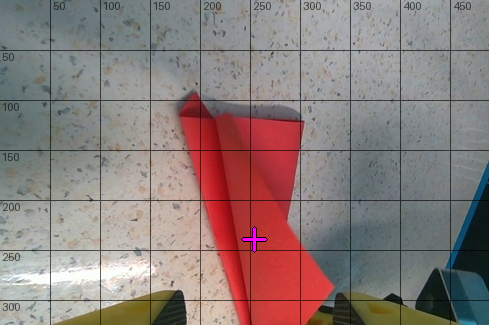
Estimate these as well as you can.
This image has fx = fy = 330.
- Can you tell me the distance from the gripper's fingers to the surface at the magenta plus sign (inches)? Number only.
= 3
